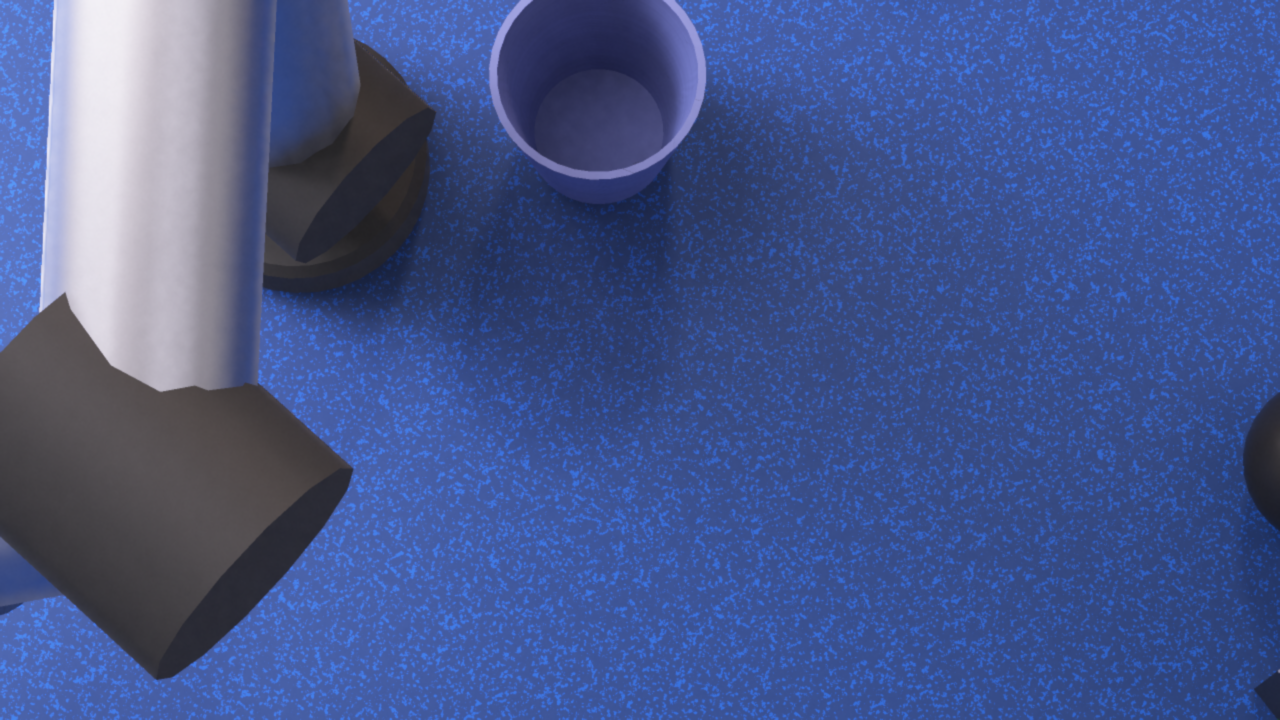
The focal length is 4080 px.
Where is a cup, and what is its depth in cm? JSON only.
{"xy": [597, 90], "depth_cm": 163.9}
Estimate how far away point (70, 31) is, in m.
1.089
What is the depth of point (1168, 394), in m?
1.620
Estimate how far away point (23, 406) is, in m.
1.079
